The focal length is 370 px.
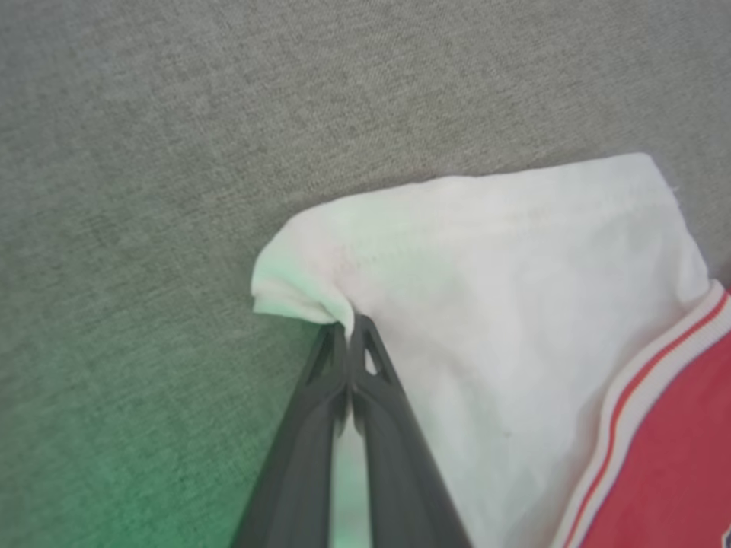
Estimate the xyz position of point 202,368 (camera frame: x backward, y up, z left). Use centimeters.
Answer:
(-9.6, -2.5, 4.3)

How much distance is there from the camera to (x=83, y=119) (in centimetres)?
9.2

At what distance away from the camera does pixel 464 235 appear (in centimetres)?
10.9

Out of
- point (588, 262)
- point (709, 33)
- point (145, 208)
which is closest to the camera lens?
point (145, 208)

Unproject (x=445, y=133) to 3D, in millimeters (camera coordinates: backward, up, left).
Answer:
(-120, 46, -26)

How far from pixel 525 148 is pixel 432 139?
0.04 metres

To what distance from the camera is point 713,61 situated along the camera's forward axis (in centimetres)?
16.5

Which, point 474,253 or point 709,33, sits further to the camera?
point 709,33

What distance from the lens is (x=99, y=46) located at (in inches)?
3.71

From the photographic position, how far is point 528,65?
13.2 centimetres

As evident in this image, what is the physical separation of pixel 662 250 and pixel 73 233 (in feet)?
0.60

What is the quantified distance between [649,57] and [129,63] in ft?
0.64

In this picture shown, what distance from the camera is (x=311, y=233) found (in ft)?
0.32

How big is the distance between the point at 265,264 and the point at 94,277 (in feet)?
0.14

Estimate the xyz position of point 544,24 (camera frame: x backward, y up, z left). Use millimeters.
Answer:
(-137, 95, -67)

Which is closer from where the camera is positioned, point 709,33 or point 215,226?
point 215,226

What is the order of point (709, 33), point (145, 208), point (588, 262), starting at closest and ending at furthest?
1. point (145, 208)
2. point (588, 262)
3. point (709, 33)

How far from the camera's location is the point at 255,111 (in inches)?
4.10

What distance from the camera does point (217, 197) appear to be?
0.327 feet

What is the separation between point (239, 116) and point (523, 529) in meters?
0.15

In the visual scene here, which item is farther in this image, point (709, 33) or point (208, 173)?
point (709, 33)

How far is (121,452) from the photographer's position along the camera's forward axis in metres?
0.09

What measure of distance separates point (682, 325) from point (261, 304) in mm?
141
